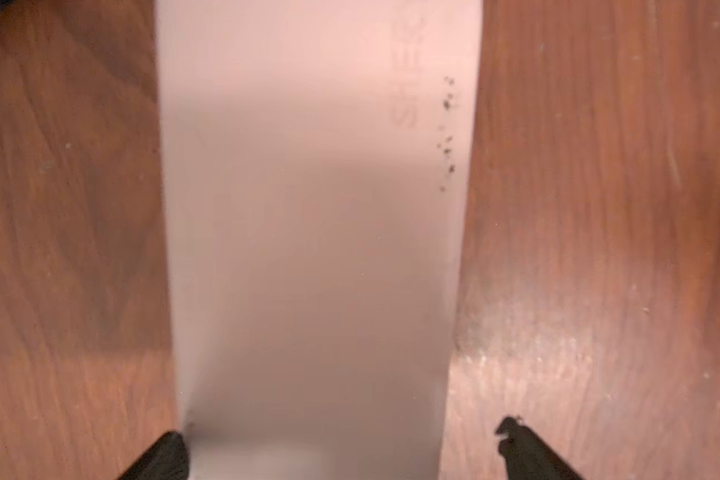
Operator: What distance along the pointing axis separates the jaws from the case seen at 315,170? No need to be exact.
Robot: 2 centimeters.
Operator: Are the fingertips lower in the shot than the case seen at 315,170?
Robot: Yes.
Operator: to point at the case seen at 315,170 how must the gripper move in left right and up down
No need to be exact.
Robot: Left 1 centimeter, up 6 centimeters.
